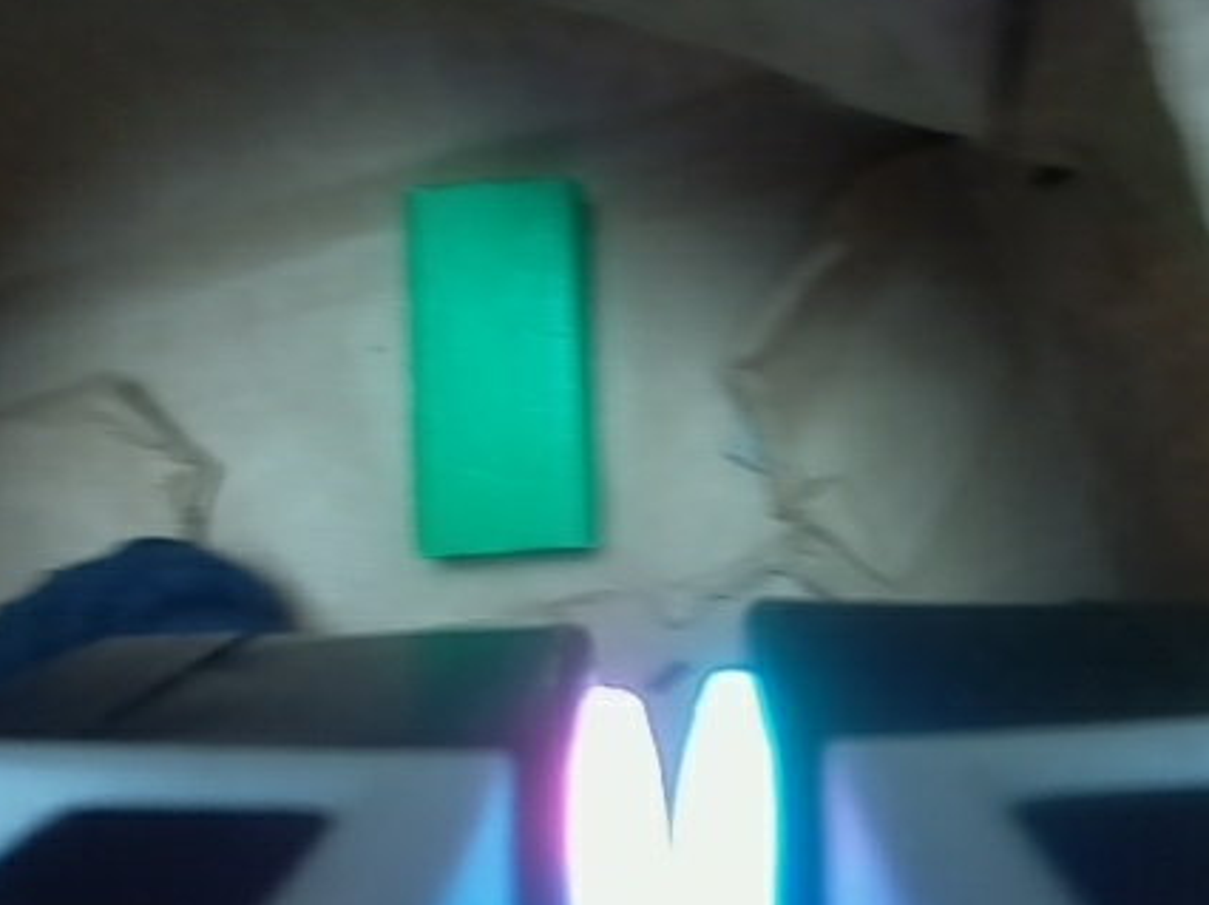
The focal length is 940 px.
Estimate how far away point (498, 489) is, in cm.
15.9
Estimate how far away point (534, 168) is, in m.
0.181
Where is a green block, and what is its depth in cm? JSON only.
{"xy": [506, 469], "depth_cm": 16.0}
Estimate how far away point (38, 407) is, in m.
0.167
